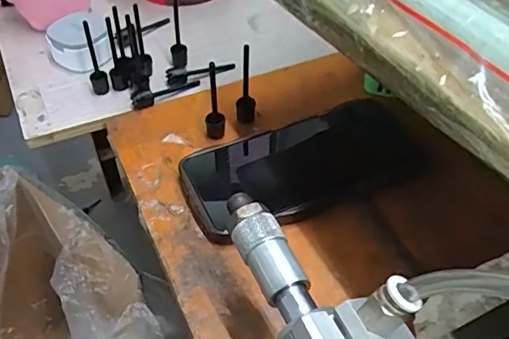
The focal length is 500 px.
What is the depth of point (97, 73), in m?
0.394
